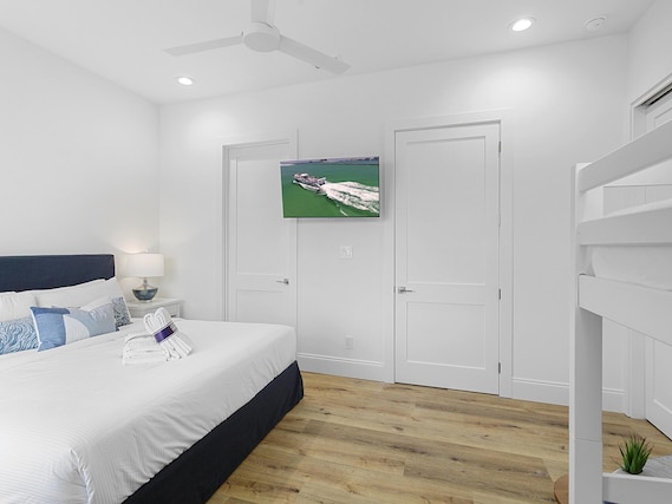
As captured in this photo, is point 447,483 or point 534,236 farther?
point 534,236

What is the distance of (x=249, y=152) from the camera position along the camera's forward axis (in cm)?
391

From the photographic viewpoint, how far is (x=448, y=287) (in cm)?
326

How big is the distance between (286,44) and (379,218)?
5.78ft

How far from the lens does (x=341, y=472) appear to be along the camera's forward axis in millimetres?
2030

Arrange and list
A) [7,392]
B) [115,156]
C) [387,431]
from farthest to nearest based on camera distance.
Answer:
[115,156] → [387,431] → [7,392]

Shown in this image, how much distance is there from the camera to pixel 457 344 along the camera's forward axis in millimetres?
3255

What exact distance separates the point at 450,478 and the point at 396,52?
121 inches

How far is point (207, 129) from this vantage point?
397cm

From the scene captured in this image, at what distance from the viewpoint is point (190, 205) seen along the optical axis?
13.2 ft

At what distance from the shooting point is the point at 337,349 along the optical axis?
141 inches

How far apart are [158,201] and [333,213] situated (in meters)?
2.11

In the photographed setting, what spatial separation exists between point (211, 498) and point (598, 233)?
6.51ft

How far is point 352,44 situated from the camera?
2.98 metres

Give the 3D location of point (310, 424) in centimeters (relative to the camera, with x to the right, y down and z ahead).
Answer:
(-18, 120, 258)

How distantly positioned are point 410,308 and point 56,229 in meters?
3.13

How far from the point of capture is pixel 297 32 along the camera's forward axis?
111 inches

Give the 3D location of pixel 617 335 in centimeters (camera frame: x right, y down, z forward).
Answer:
(212, 63, 287)

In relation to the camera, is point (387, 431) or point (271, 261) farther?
point (271, 261)

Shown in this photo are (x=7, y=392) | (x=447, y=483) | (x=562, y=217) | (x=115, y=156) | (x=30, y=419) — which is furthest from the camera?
(x=115, y=156)

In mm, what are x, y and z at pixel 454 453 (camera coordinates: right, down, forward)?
(704, 1209, 2246)

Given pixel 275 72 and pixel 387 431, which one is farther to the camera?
pixel 275 72

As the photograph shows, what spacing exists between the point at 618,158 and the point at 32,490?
77.4 inches
